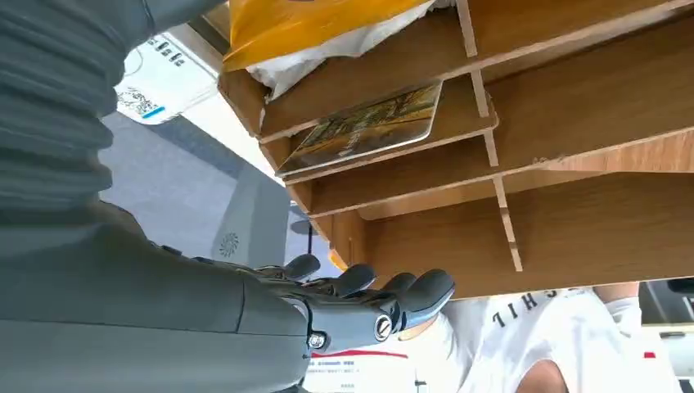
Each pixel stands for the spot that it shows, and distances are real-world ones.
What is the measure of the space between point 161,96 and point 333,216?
12.5cm

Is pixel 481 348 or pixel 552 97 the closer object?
pixel 552 97

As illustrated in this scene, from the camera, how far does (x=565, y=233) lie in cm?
20.0

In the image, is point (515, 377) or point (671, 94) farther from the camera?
point (515, 377)

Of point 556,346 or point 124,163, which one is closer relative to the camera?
point 556,346

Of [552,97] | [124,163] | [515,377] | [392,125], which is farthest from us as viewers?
[124,163]

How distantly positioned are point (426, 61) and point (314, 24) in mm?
45

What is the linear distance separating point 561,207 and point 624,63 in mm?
86

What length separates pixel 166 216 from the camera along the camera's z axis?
2446mm

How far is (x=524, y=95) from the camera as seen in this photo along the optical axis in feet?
0.541

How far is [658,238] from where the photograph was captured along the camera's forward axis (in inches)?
7.13

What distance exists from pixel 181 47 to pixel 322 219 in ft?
0.379

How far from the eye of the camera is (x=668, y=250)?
177 mm

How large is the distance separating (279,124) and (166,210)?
8.088 ft

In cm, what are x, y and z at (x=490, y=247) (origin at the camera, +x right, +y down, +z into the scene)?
(8.7, 3.0, 21.5)

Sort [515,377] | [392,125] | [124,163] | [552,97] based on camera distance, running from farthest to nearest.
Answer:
[124,163], [515,377], [552,97], [392,125]

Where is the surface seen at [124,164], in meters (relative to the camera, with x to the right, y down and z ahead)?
(-1.148, -0.176, 1.812)

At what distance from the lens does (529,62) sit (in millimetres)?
166

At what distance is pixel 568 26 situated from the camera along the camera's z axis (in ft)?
0.382

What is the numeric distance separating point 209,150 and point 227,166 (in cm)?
15.7

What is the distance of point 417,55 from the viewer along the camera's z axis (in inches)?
5.46

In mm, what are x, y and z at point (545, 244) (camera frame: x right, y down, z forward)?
(114, 26, 202)

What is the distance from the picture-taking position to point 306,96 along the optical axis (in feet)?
0.524
